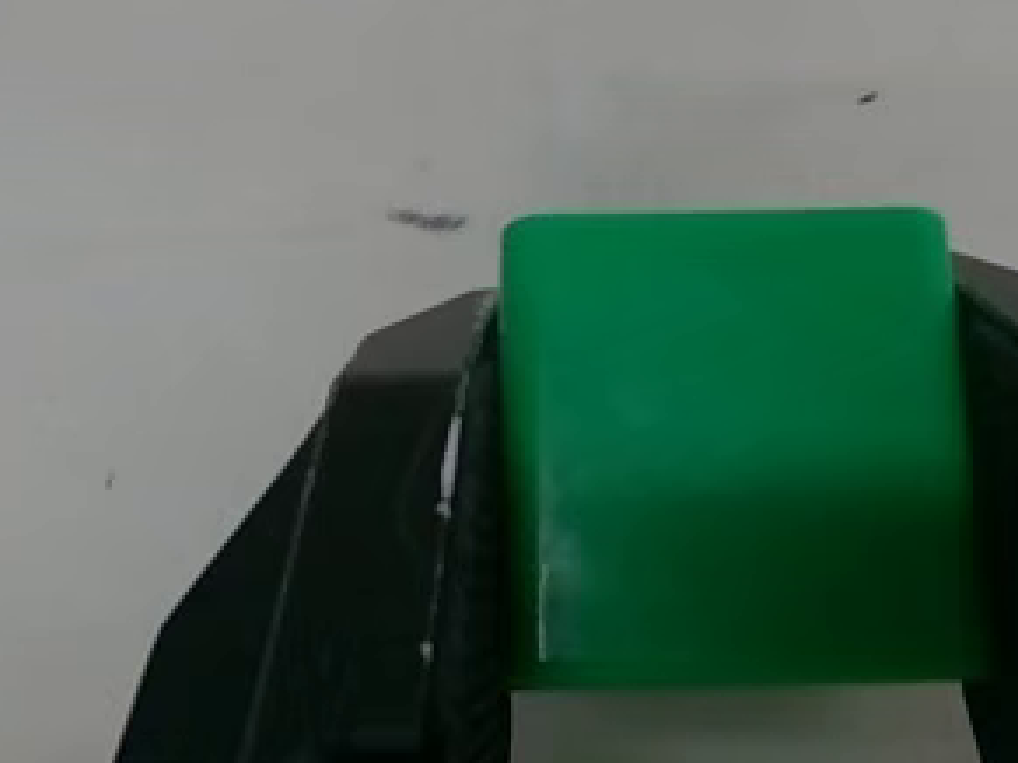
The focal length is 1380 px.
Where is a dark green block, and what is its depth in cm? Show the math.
Position in the image: (732, 383)
Endpoints: (732, 213), (749, 682)
Apparent size = √((749 − 732)² + (682 − 213)²) = 469 px
Physical size ≈ 2.7 cm
Distance from the camera = focal length × physical size ÷ apparent size = 1380 × 2.7 ÷ 469 = 7.9 cm
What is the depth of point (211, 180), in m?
0.117
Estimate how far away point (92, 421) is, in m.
0.108
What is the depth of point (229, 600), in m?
0.065
